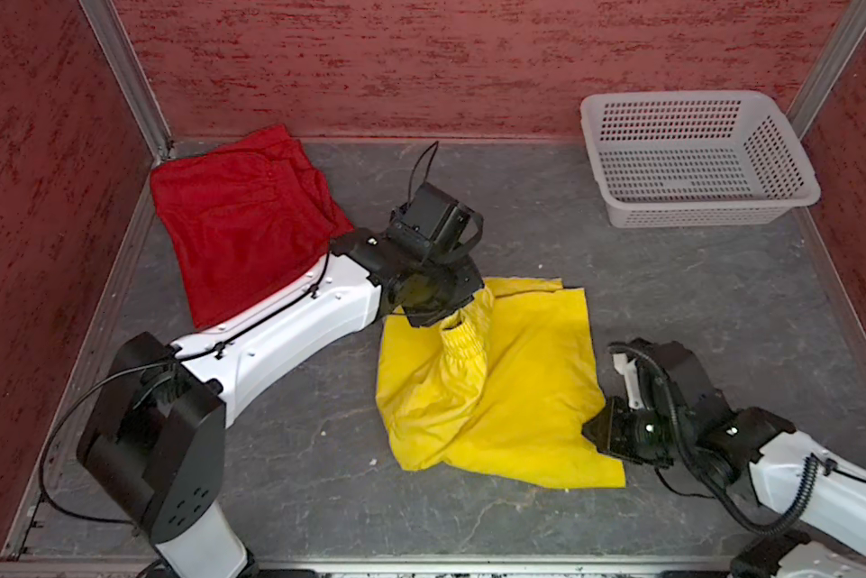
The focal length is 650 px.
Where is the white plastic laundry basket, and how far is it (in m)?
(734, 159), 1.212 m
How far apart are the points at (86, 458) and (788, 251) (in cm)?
104.1
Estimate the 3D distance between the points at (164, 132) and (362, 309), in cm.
84.9
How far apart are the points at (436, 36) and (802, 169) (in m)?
0.644
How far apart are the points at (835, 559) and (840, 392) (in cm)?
37.5
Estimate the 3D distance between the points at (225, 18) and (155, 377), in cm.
72.7
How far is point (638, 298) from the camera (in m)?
1.025
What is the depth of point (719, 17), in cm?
106.5
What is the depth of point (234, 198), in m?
1.139
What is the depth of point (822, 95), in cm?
116.9
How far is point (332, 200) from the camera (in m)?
1.131
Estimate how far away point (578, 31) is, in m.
1.084
